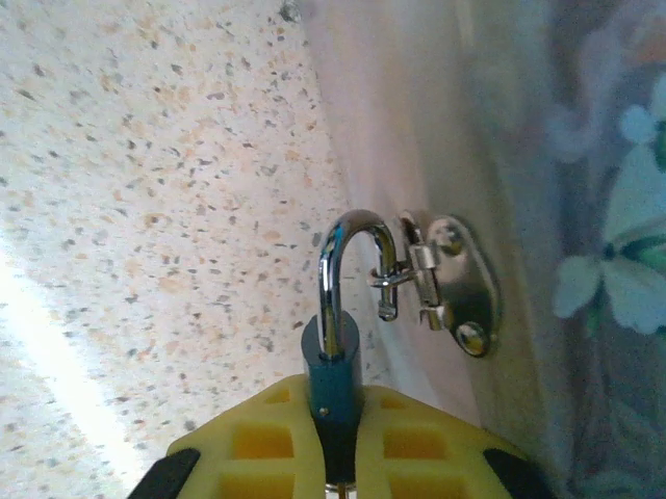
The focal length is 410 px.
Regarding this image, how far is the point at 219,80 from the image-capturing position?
12.5 cm

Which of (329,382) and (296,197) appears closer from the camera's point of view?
(329,382)

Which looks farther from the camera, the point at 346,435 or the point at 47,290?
the point at 47,290

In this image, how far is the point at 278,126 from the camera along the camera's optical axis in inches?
5.10

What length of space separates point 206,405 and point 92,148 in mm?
88

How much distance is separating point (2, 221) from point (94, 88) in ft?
0.15

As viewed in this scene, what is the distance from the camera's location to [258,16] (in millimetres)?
125

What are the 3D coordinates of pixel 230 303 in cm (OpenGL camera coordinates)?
(-3.4, -1.6, -13.2)

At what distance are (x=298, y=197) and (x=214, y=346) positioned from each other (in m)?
0.06

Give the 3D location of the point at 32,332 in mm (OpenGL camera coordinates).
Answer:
(-91, -24, -121)

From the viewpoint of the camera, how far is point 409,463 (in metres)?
0.06

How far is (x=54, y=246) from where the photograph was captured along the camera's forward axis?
12.0cm

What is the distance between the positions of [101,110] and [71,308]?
0.197 ft

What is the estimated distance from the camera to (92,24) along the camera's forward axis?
0.12 metres

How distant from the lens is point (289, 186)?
5.20 inches

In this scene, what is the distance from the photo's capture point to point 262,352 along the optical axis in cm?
13.6
